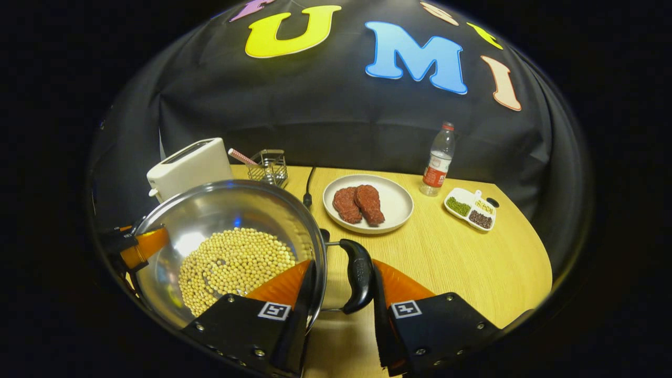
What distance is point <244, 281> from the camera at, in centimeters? Looks like 16.5 cm.
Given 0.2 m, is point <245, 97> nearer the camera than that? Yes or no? No.
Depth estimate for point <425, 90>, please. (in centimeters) Point <425, 90> sits about 36.9 cm away.
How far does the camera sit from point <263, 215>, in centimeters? Around 23.3 cm.
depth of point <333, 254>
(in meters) 0.274 m, roughly.
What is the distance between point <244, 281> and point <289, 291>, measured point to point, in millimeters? Just about 133 mm.
